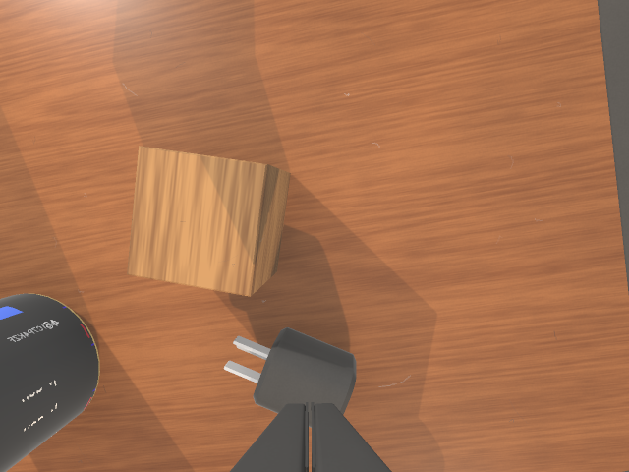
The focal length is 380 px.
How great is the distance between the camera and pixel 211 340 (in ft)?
0.635

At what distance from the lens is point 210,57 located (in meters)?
0.179

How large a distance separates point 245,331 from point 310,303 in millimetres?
37

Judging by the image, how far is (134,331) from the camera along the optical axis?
0.649ft

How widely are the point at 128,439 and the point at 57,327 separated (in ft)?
0.242

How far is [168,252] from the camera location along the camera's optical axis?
0.140 m

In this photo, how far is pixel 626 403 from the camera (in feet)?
0.572

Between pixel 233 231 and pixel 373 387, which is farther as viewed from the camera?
pixel 373 387

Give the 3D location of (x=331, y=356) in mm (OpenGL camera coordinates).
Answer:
(8, -53, -167)

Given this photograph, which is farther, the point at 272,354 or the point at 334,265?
the point at 334,265

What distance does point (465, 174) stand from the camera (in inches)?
6.78

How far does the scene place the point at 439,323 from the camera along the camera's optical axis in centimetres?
18.0

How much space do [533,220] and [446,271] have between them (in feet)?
0.146

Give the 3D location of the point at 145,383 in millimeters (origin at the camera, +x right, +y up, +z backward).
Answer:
(-90, -78, -200)

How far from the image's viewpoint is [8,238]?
0.657 ft

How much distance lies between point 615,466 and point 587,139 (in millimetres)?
154

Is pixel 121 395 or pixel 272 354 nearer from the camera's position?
pixel 272 354
